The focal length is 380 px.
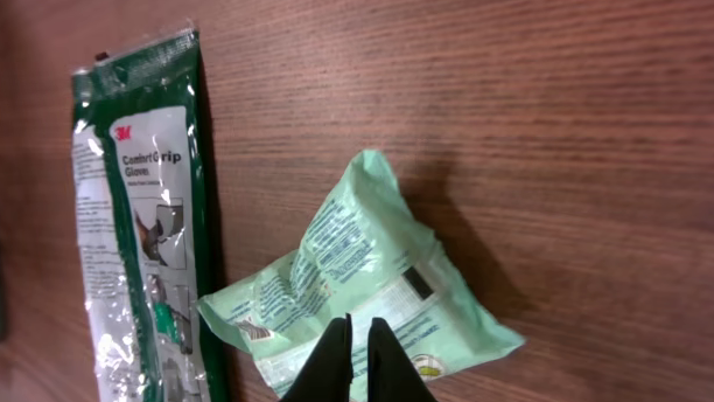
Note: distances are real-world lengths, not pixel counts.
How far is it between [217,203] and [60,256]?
210 mm

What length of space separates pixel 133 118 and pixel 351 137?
136 mm

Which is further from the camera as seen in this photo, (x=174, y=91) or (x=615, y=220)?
(x=174, y=91)

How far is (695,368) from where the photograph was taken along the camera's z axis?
11.1cm

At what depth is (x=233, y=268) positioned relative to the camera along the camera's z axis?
0.677 ft

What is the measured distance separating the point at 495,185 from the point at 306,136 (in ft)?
0.275

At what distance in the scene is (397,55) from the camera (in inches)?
5.63

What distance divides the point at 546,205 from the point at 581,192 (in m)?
0.011

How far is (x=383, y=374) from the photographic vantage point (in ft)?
0.214

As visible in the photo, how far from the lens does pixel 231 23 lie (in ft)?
0.600

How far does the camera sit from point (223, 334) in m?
0.177

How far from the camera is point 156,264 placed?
0.223 m

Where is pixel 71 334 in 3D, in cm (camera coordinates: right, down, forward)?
(-24.6, 11.5, 32.6)

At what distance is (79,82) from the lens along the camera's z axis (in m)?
0.258

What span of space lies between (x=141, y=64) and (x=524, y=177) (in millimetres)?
216

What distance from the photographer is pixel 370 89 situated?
15.1cm

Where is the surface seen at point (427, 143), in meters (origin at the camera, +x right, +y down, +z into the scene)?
(0.027, -0.022, 0.142)

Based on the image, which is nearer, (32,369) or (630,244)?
(630,244)

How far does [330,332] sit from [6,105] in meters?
0.404

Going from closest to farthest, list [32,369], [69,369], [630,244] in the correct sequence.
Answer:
[630,244] → [69,369] → [32,369]

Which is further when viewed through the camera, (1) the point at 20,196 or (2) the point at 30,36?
(1) the point at 20,196

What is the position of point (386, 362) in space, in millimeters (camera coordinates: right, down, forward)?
(5, 29, 69)

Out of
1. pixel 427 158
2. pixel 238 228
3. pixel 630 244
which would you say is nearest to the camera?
pixel 630 244
